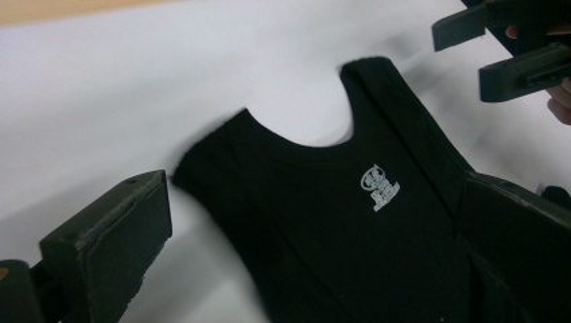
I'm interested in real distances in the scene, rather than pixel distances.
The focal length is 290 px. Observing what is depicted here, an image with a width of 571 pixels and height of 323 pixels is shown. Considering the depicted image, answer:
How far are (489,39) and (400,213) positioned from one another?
1.182 ft

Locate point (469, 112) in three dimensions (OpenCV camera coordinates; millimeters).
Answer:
(184, -50, 292)

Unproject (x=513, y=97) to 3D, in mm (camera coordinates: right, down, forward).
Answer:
(135, -38, 172)

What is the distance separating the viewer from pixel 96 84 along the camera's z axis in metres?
0.145

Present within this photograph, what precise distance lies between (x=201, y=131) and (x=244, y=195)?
45mm

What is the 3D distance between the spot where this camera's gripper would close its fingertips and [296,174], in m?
0.052

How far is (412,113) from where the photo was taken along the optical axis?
0.238m

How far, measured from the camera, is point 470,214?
0.275 feet

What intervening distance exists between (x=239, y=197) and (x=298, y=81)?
0.104 meters

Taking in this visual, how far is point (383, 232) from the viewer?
176 mm

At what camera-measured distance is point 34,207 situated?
11.3cm

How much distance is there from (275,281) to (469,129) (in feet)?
0.806

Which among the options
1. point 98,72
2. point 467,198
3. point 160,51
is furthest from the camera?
point 160,51

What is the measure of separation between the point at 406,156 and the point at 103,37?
206 millimetres

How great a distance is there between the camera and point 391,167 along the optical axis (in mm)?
204

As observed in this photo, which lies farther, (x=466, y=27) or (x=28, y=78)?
(x=466, y=27)

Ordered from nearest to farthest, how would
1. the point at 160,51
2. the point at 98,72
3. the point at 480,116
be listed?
1. the point at 98,72
2. the point at 160,51
3. the point at 480,116

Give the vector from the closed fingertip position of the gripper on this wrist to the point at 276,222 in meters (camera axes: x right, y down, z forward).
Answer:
(-0.014, 0.023, 0.032)

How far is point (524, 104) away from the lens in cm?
35.7

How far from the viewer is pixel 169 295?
0.119 meters

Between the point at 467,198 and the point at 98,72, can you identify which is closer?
the point at 467,198

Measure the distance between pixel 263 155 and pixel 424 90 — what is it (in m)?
0.193

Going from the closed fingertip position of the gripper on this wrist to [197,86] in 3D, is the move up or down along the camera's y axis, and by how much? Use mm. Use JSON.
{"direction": "up", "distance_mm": 51}

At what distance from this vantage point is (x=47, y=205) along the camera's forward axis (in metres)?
0.115

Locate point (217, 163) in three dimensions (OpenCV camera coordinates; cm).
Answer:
(-3.4, 0.1, 14.5)

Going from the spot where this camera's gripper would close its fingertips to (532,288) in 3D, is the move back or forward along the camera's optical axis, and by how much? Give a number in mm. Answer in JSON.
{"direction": "back", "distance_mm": 47}

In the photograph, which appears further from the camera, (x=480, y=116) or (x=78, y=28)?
(x=480, y=116)
